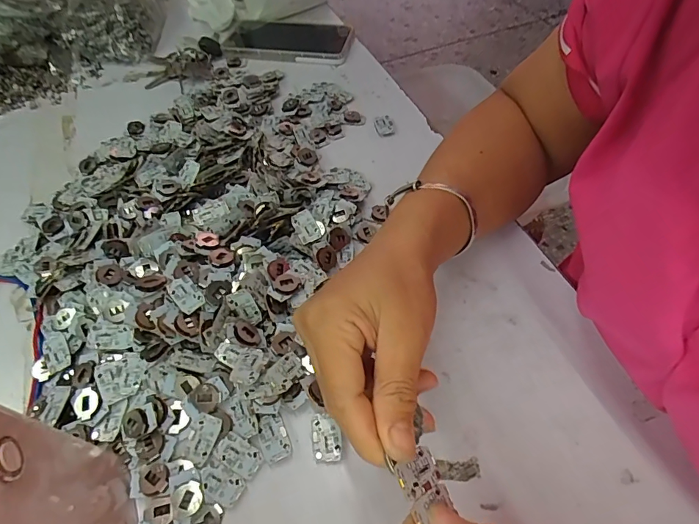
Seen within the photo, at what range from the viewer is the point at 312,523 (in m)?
0.247

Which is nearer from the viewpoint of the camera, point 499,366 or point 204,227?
point 499,366

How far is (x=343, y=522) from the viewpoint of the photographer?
246 millimetres

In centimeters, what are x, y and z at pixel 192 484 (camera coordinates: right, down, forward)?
(-9.4, 13.3, 25.0)

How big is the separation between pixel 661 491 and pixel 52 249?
48.6cm

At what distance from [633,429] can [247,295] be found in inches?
10.58

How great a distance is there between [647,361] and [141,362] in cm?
31.0

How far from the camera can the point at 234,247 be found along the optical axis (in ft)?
1.084

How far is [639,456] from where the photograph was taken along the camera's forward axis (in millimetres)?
262

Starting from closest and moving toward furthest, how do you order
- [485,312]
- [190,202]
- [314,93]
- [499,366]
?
[499,366], [485,312], [190,202], [314,93]

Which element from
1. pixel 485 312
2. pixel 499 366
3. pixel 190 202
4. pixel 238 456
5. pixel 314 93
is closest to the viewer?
pixel 238 456

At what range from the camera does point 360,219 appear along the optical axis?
0.374m

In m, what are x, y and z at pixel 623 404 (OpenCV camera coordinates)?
(0.180, 0.093, 0.280)

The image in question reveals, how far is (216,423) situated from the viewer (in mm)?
275

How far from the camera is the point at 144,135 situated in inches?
17.97

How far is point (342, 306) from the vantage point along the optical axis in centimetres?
21.2

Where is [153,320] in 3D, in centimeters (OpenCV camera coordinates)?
(-13.9, 4.1, 29.6)

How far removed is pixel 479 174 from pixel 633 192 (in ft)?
0.336

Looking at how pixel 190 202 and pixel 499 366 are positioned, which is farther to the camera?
pixel 190 202

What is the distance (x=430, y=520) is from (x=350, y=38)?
0.536 meters

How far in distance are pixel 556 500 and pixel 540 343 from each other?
3.90 inches

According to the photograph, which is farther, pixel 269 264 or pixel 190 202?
pixel 190 202

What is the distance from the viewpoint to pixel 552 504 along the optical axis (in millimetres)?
249
